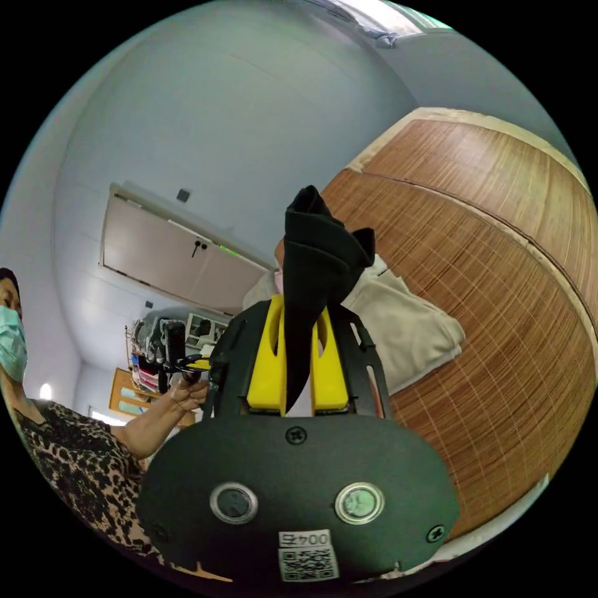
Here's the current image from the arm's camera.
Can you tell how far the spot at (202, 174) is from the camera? 45.7 inches
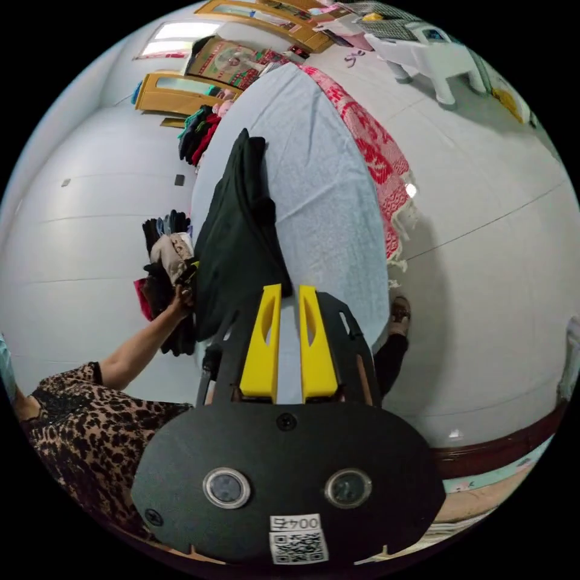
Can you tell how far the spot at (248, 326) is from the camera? 3.4 inches
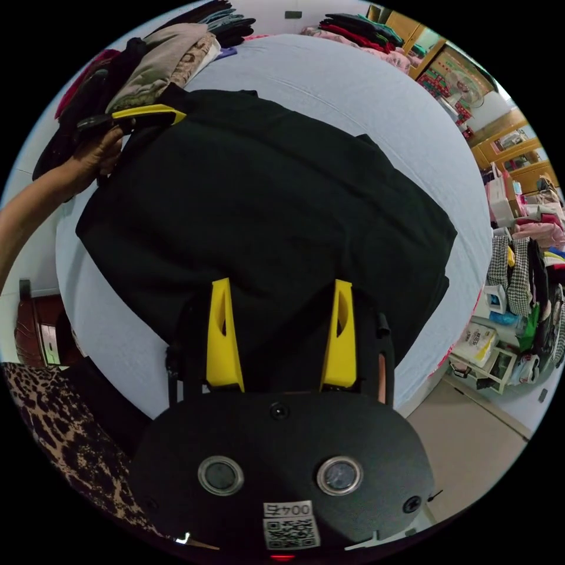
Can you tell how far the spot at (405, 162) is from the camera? 10.6 inches
